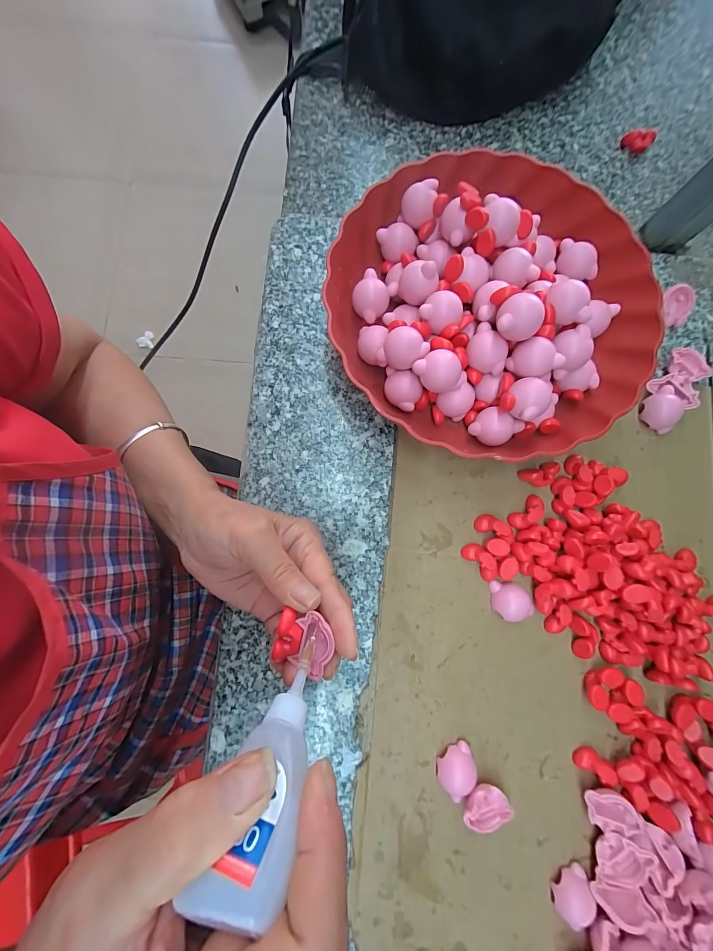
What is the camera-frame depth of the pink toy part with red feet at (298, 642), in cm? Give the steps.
Edge pixels: (315, 610), (294, 663)
Actual span across the view ≈ 3.2 cm
Span in pixels = sqrt((315 - 294)^2 + (663 - 610)^2) = 57 px
Focal length ≈ 340 px
Depth = focal length * actual span / span in pixels = 340 * 3.2 / 57 = 19.1 cm
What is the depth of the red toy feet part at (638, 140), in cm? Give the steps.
Edge pixels: (619, 142), (653, 142)
Actual span across the view ≈ 3.5 cm
Span in pixels = 653 - 619 = 34 px
Depth = focal length * actual span / span in pixels = 340 * 3.5 / 34 = 35.0 cm
